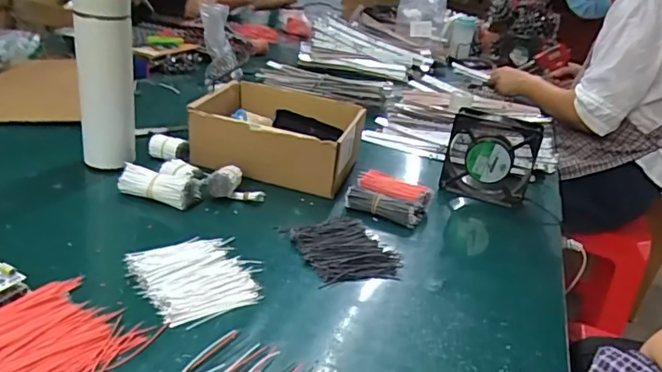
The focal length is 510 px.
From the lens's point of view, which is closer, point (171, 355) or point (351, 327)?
point (171, 355)

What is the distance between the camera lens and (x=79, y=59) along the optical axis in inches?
25.86

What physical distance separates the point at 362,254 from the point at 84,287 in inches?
10.89

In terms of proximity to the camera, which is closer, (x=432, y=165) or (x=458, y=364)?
(x=458, y=364)

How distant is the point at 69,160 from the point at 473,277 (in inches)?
22.11

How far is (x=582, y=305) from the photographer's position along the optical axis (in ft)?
4.377

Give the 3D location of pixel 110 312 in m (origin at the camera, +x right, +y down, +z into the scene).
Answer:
(-0.191, 0.110, 0.443)

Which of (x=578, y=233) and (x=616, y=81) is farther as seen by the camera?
(x=578, y=233)

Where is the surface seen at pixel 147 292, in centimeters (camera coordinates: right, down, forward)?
(-17.0, 9.9, 47.3)

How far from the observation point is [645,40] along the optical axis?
3.195 ft

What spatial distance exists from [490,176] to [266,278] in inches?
14.41

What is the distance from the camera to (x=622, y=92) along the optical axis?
3.409 feet

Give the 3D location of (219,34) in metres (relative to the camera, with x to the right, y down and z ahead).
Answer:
(-0.281, -0.381, 1.284)

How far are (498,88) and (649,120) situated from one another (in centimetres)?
35.4

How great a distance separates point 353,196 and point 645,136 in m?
0.775

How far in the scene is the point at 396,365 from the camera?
42.7cm

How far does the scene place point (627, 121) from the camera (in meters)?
1.098

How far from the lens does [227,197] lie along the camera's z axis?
658 mm

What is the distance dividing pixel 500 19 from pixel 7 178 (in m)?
1.529

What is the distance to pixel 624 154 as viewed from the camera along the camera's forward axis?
1.118 metres

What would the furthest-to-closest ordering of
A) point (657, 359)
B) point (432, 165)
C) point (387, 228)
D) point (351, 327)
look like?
point (432, 165)
point (387, 228)
point (351, 327)
point (657, 359)

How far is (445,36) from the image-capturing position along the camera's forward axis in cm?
174.9

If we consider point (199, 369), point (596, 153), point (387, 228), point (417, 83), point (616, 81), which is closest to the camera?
point (199, 369)
